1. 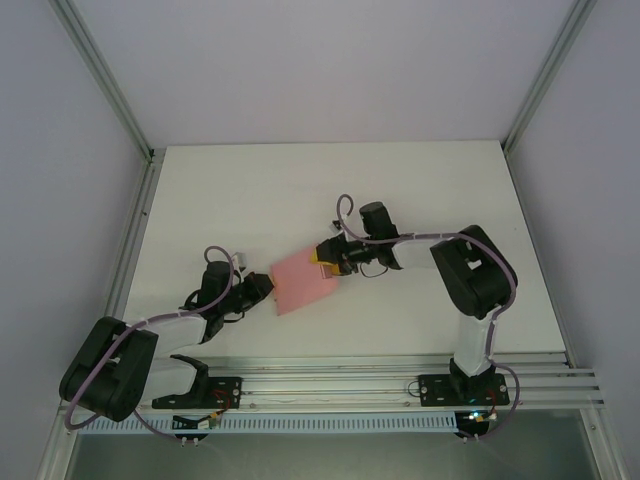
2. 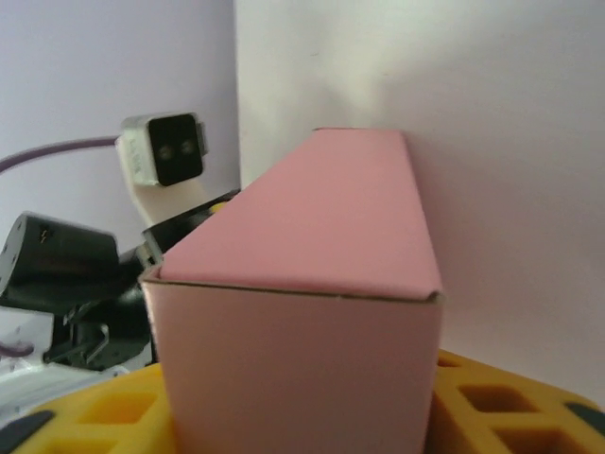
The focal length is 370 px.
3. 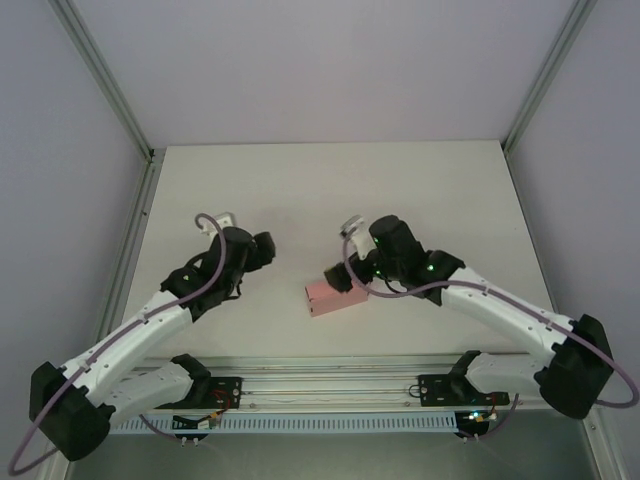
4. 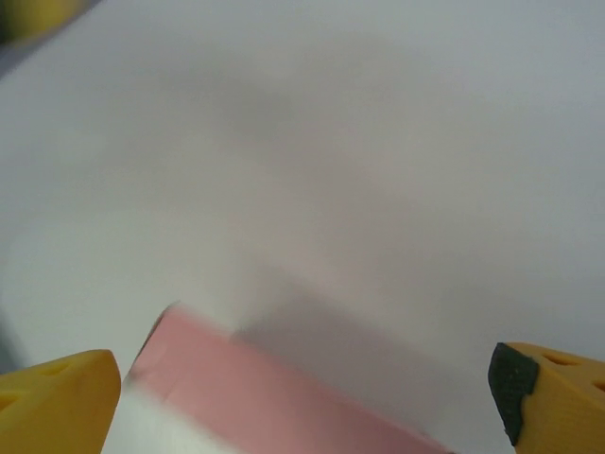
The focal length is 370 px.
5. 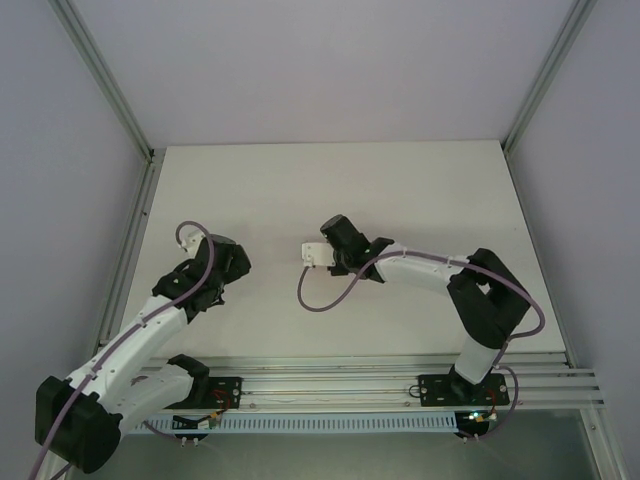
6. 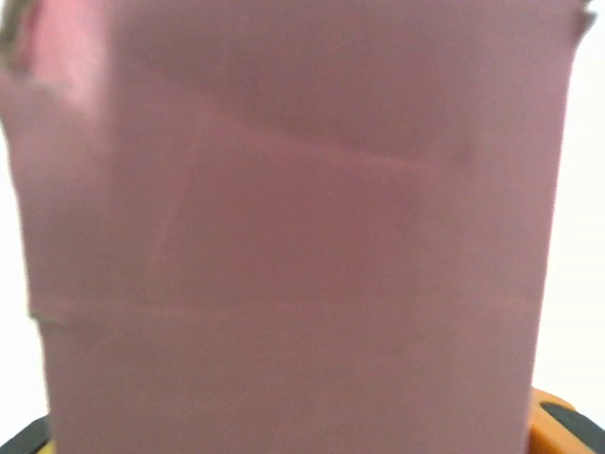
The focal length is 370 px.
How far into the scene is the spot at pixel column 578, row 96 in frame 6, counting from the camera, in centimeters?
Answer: 32
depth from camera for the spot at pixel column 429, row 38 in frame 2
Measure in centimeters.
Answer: 15
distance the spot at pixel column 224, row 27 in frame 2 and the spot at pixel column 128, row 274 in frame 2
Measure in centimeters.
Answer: 39
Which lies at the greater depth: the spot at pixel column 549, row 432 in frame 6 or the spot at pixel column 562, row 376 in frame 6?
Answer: spot at pixel column 562, row 376 in frame 6
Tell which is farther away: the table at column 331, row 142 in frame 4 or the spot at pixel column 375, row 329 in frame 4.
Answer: table at column 331, row 142 in frame 4
